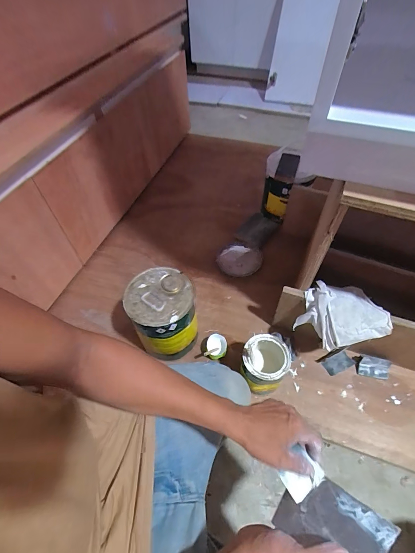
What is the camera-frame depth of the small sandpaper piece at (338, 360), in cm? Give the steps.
Edge pixels: (327, 373), (353, 358)
Actual size across the line of sight ≈ 7.5 cm
Apparent size = √((353 - 327)² + (373 - 358)²) = 30 px
Focal length ≈ 290 px
Distance = focal length · actual size / apparent size = 290 · 7.5 / 30 = 72.5 cm
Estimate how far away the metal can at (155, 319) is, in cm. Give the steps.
Edge pixels: (161, 266), (161, 359)
Actual size across the line of sight ≈ 23.9 cm
Apparent size = 359 - 266 = 93 px
Distance = focal length · actual size / apparent size = 290 · 23.9 / 93 = 74.5 cm
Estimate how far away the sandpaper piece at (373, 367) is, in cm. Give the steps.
Edge pixels: (356, 364), (389, 370)
Actual size across the line of sight ≈ 8.6 cm
Apparent size = √((389 - 356)² + (370 - 364)²) = 34 px
Distance = focal length · actual size / apparent size = 290 · 8.6 / 34 = 73.4 cm
